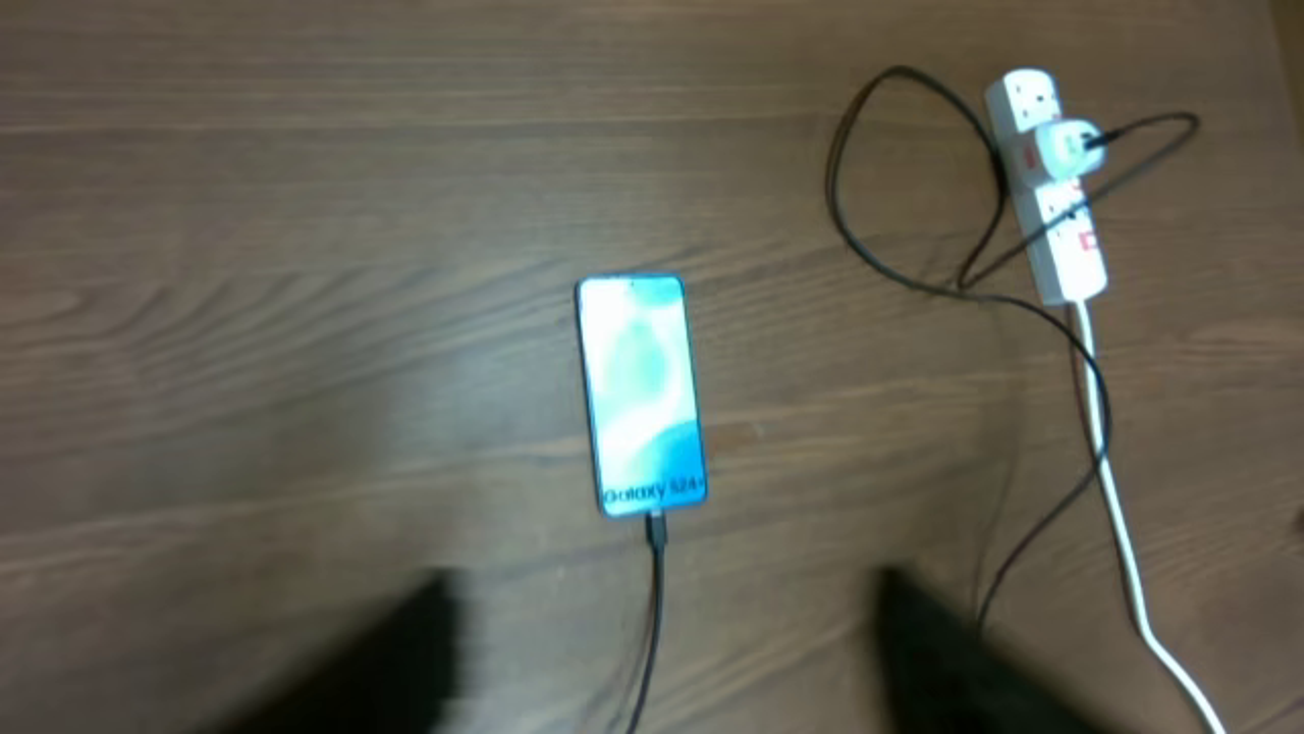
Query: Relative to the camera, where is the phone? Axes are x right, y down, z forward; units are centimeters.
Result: [-0.6, 3.9, 44.1]
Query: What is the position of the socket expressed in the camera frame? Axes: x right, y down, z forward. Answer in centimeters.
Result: [35.6, -9.5, 56.7]
